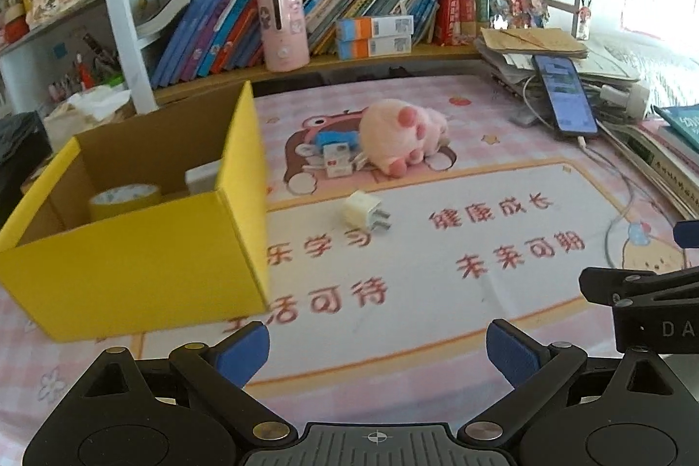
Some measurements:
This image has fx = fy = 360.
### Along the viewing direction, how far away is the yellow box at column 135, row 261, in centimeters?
Around 20.3cm

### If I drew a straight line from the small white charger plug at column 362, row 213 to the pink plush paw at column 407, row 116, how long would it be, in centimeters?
Around 11.7cm

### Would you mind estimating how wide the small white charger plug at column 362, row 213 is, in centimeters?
Around 4.6cm

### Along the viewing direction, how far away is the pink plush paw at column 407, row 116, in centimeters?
Around 35.7cm

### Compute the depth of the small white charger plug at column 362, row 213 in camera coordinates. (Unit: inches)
Around 12.7in

